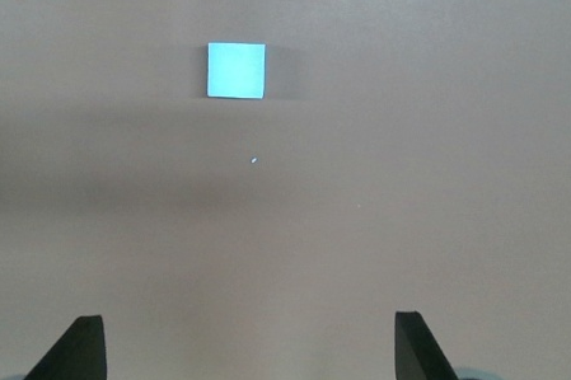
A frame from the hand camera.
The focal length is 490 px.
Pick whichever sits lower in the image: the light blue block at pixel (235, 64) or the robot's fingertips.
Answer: the robot's fingertips
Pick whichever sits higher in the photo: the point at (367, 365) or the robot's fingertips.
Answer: the robot's fingertips
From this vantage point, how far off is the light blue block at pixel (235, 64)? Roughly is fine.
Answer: 534 millimeters
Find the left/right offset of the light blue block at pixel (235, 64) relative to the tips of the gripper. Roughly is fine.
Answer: 36 millimeters to the left
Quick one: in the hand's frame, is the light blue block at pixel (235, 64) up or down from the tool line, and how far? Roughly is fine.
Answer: 101 millimeters up
